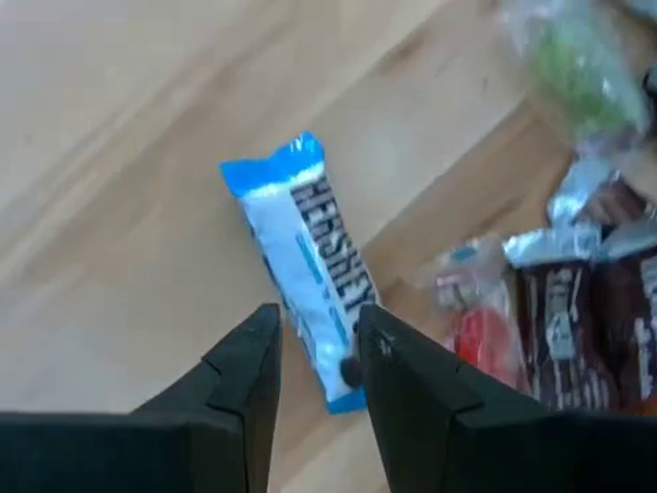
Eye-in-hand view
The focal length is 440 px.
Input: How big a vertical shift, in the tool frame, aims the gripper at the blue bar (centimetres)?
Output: up 0.8 cm
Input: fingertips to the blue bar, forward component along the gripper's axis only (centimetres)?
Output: about 3.0 cm
